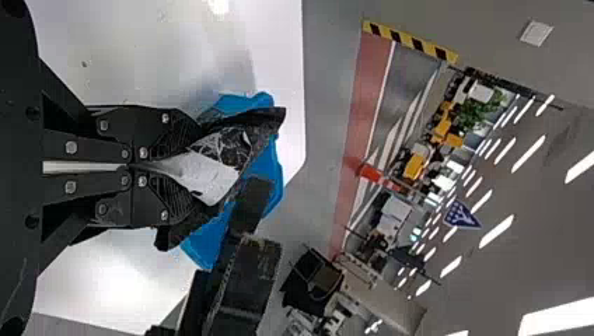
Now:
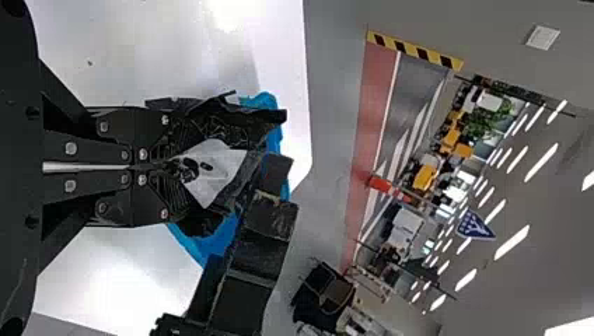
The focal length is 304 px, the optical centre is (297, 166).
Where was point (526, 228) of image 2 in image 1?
[509, 219]
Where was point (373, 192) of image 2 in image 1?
[363, 181]
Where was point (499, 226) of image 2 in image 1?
[484, 215]
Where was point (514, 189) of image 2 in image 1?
[501, 180]
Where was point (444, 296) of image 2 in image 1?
[429, 281]
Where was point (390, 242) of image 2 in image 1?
[378, 230]
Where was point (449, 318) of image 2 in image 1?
[433, 303]
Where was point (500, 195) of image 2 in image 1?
[487, 185]
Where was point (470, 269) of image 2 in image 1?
[455, 257]
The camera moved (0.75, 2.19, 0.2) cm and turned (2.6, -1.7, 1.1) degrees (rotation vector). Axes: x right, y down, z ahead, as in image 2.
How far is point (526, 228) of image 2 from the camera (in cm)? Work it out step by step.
In image 1: (509, 219)
Lens distortion: small
With the camera's turn undone = (509, 219) rotated by (-2.6, 1.7, -1.1) degrees = (526, 230)
Disparity in y = 230 - 228 = 2 px, too small to triangulate
Depth ≈ 483.2 cm
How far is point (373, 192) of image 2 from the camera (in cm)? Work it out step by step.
In image 1: (363, 181)
Lens distortion: small
With the camera's turn undone = (363, 181) rotated by (-2.6, 1.7, -1.1) degrees = (373, 194)
Disparity in y = 194 - 192 = 2 px, too small to triangulate
Depth ≈ 582.5 cm
